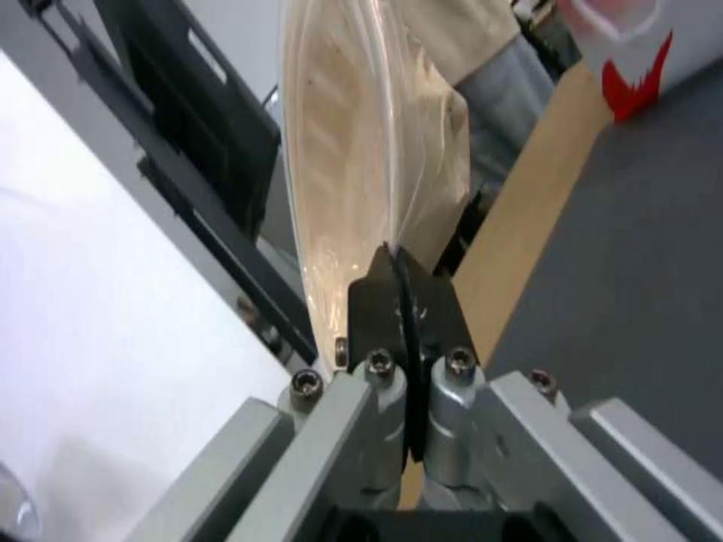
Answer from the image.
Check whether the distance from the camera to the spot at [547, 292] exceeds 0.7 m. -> no
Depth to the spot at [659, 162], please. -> 43.7 cm
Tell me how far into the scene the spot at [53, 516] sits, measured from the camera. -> 54.7 cm
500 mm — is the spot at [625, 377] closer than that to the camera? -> yes
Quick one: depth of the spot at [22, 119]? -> 55.4 cm
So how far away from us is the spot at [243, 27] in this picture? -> 287.6 cm
